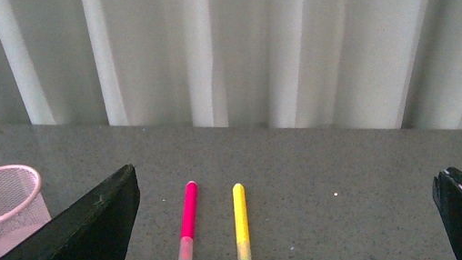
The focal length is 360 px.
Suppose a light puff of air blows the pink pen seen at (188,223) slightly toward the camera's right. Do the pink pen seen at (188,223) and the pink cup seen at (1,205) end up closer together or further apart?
further apart
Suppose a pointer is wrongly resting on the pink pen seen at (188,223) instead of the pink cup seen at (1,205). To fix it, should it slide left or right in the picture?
left
